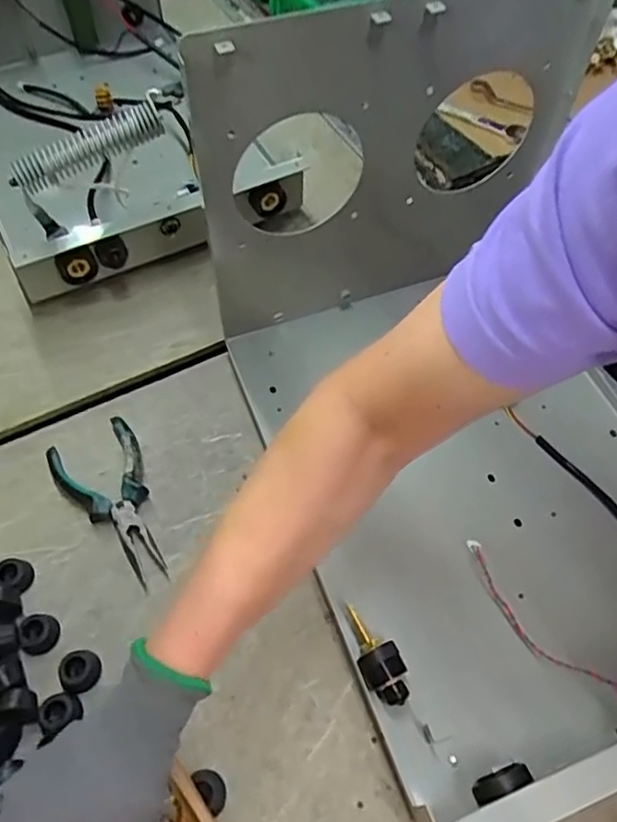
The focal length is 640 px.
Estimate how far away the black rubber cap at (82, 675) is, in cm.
48.4
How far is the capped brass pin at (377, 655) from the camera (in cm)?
47.4
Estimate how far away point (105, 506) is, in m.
0.544
